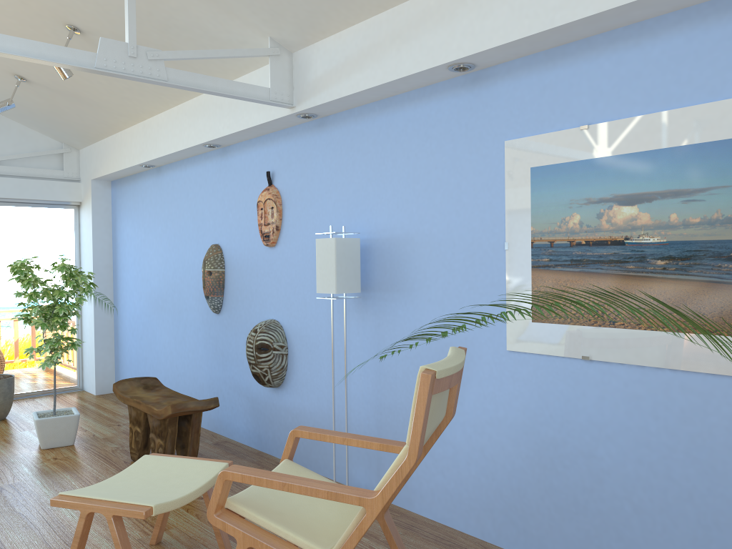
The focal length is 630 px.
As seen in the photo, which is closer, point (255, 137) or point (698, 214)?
point (698, 214)

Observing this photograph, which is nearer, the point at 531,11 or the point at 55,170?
the point at 531,11

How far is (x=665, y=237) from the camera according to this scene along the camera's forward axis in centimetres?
231

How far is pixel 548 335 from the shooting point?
8.81 feet

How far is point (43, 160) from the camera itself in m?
6.52

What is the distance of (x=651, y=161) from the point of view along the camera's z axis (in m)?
2.34

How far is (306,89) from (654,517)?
8.96ft

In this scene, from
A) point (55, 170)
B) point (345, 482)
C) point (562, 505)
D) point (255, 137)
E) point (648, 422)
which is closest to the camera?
point (648, 422)

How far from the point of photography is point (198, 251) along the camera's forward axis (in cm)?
512

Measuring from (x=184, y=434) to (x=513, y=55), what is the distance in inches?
117

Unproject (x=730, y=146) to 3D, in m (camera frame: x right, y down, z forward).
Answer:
(1.23, -0.43, 2.14)

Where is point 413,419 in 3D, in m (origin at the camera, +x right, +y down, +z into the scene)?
(0.15, 0.45, 1.96)

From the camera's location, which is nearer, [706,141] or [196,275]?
[706,141]

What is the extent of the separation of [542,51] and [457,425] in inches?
69.0

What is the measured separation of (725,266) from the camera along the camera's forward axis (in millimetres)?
2157

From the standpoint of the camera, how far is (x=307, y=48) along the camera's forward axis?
11.8ft

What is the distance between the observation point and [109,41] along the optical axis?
3.03 meters

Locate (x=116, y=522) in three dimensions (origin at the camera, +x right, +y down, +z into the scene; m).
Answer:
(-0.93, 0.92, 2.36)

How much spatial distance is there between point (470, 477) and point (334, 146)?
6.57 feet

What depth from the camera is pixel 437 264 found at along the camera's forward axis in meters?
3.16

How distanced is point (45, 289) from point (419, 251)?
10.0ft

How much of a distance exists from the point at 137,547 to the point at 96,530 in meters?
0.34

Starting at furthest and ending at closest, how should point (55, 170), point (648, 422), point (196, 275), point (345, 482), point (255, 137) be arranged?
point (55, 170) → point (196, 275) → point (255, 137) → point (345, 482) → point (648, 422)
